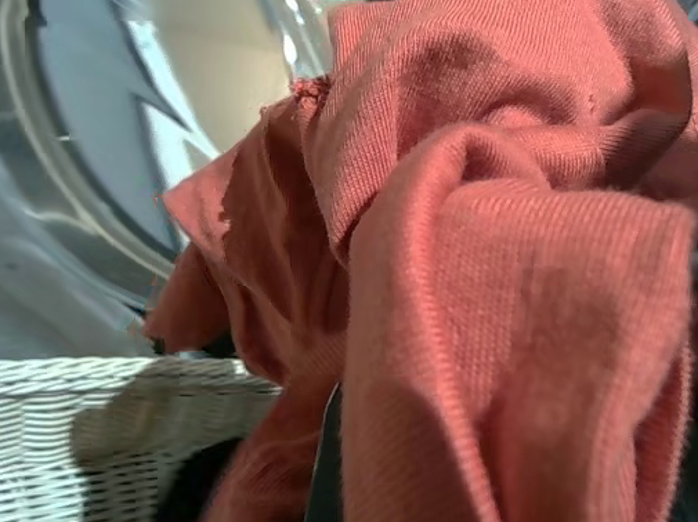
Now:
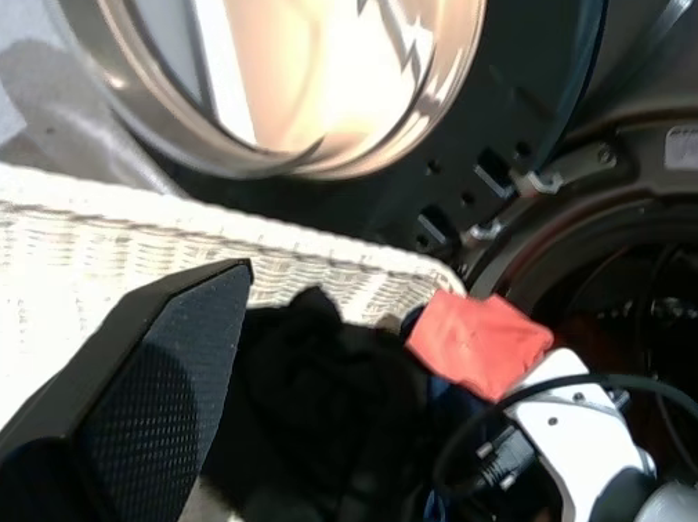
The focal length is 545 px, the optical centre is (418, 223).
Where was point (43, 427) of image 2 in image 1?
on the gripper
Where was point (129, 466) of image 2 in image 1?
on the gripper
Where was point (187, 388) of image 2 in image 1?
on the gripper
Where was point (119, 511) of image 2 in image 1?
on the gripper
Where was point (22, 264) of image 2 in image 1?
out of view
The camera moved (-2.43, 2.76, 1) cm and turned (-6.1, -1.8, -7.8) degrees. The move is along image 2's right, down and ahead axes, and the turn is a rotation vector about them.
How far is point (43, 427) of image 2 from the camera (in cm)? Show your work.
In image 1: it moves with the camera, so can't triangulate
Depth by eye: about 6.1 cm
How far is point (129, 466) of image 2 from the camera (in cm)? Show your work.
In image 1: it moves with the camera, so can't triangulate
Depth by eye: about 7.1 cm
